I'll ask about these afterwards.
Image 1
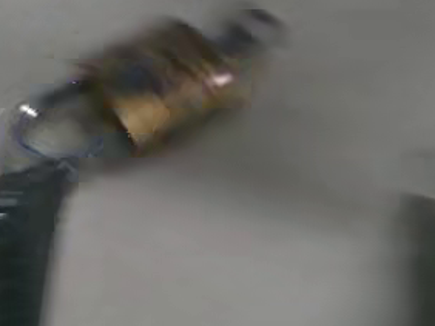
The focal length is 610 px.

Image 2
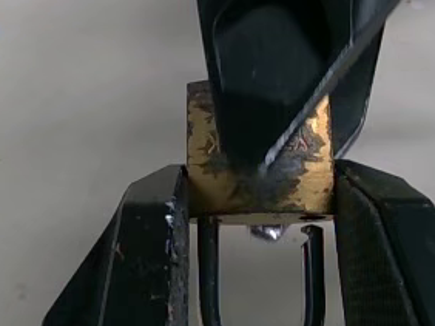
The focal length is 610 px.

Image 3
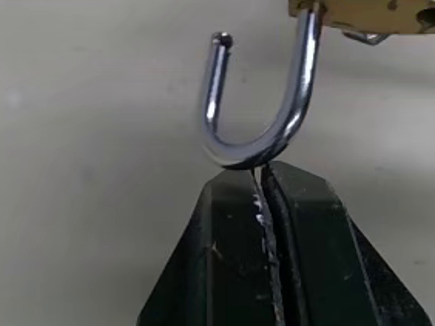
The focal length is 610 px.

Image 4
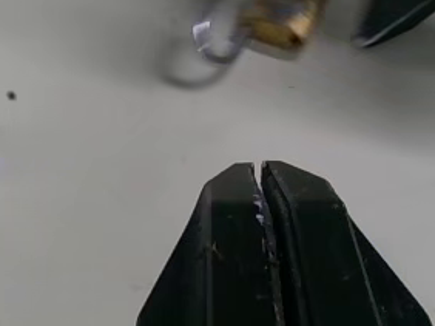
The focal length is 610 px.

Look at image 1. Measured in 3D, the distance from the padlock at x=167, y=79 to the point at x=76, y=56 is 2.6 centimetres.
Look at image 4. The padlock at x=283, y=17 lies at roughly 19.2 centimetres from the camera.
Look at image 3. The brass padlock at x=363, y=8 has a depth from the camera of 8.5 centimetres.
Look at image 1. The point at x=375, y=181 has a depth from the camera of 10.6 centimetres.
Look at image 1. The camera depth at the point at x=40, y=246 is 8.8 centimetres.
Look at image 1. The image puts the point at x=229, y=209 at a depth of 10.4 centimetres.
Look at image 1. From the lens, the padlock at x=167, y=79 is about 10.5 centimetres away.
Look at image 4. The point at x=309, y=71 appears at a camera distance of 18.9 centimetres.
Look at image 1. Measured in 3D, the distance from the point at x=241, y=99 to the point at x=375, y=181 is 2.8 centimetres.
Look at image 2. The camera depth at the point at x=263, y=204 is 8.9 centimetres.
